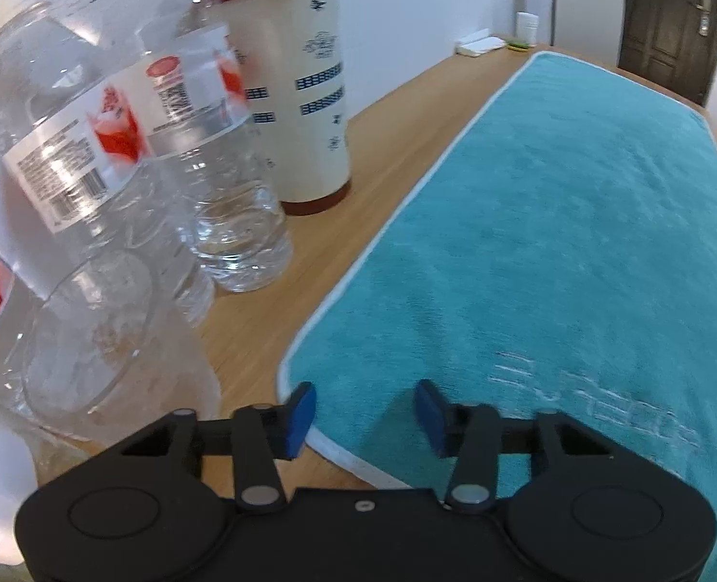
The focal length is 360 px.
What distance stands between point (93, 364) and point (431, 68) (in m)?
0.497

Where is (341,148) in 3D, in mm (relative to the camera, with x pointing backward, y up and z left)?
(-234, 96, 12)

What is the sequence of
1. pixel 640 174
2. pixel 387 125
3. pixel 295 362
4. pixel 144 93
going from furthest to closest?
pixel 387 125
pixel 640 174
pixel 295 362
pixel 144 93

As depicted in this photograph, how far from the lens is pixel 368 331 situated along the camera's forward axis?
19.1 cm

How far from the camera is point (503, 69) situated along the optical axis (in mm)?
419

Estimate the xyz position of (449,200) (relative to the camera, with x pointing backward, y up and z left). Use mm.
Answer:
(-246, 64, -63)

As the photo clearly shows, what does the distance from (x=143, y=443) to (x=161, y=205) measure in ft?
0.379

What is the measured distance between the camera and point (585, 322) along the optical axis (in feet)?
0.559

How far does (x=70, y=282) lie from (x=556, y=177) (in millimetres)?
324

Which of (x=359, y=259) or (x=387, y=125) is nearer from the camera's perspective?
(x=359, y=259)

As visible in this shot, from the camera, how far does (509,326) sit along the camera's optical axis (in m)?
0.178

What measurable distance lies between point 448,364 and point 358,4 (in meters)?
0.329

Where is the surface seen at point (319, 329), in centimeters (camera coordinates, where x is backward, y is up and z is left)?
(-19.6, -2.1, 2.1)

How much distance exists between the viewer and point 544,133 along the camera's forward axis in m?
0.292

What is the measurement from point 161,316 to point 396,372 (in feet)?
0.359

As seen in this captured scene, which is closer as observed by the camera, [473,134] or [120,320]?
[120,320]

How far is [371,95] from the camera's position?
35.5 centimetres

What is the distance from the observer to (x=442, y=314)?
0.189 m

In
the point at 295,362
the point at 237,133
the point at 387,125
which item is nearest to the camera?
the point at 237,133

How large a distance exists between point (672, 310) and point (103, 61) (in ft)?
1.040

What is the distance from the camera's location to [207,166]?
5.83 inches

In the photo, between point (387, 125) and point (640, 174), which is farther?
point (387, 125)

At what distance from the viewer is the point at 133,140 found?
12.5 cm
